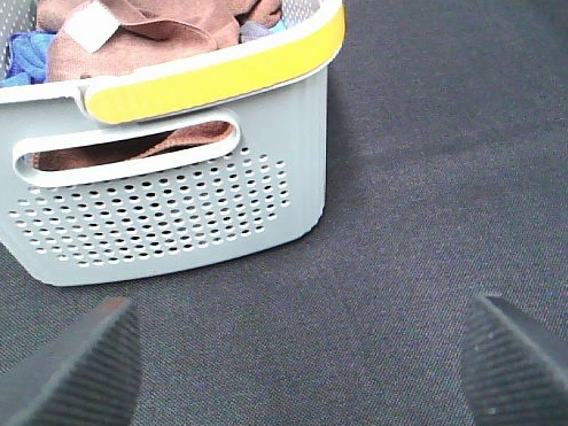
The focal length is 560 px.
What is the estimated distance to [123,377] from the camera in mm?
112

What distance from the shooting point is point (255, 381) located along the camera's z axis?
377 millimetres

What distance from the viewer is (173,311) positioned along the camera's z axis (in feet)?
1.356

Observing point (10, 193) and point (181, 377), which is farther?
point (181, 377)

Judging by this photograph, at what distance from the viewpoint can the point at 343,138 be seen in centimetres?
50.9

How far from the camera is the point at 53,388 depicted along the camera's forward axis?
8.5 centimetres

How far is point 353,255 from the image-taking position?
0.431 metres

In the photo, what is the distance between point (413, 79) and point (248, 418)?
1.160 ft

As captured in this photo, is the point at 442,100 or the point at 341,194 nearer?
the point at 341,194

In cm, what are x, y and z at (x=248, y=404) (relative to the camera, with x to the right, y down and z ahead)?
(-2.2, 12.2, 36.9)

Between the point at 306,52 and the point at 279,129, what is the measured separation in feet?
0.189

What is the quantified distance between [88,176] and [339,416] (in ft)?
0.688

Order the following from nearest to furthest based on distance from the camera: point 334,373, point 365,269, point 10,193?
point 10,193 → point 334,373 → point 365,269

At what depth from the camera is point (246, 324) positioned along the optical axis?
0.403 m

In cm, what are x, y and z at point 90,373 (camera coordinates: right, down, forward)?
(-3.2, 2.6, 9.7)

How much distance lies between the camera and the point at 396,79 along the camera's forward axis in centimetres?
55.3

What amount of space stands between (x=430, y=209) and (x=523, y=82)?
0.187m
